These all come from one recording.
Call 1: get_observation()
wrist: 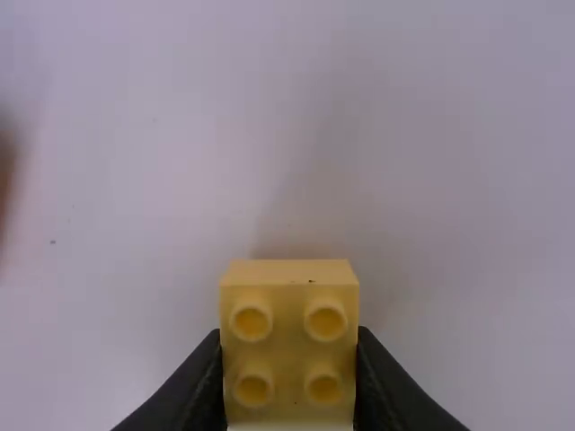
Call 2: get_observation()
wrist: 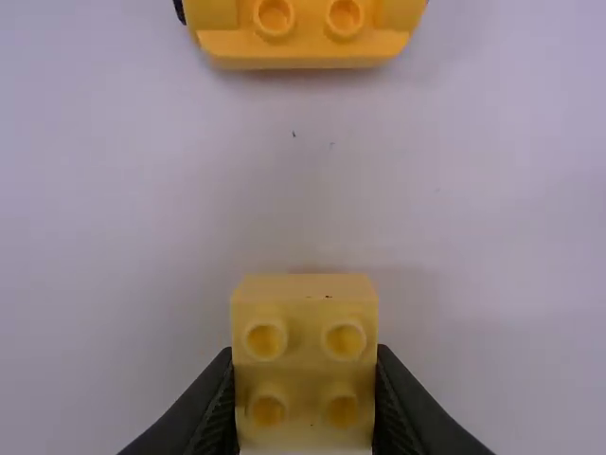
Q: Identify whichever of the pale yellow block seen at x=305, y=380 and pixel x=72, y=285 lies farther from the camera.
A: Pixel x=72, y=285.
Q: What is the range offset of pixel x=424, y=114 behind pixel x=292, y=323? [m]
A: 0.032 m.
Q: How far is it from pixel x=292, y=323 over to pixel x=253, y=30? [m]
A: 0.066 m.
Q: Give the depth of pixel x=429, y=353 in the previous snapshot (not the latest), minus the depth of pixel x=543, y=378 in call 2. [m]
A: -0.020 m.
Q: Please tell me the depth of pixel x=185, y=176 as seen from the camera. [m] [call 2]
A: 0.104 m.
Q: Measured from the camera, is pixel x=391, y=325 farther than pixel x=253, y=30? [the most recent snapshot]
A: Yep.
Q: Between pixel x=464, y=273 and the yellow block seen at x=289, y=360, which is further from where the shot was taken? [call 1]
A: Pixel x=464, y=273.
